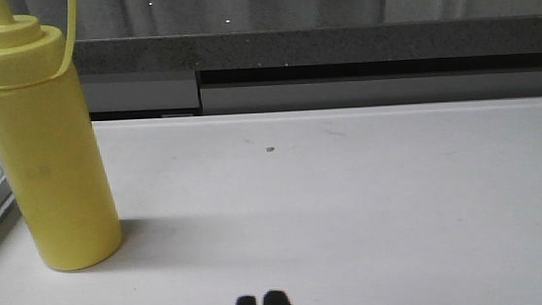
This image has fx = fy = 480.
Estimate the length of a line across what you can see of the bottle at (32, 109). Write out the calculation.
Real size ~ 17.4 cm
Opposite edges: (15, 15), (63, 270)
Size in the image = sqrt((63 - 15)**2 + (270 - 15)**2) = 259 px
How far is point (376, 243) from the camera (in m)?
0.36
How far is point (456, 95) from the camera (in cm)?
57.0
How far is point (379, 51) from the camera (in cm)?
52.2
